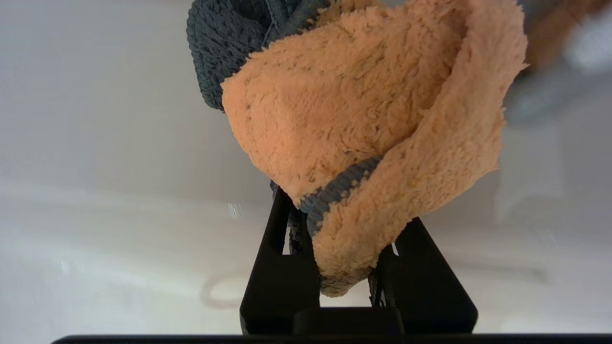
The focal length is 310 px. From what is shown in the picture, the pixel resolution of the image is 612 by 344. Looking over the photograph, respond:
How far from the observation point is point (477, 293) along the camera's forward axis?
0.619 feet

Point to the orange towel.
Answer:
(368, 120)
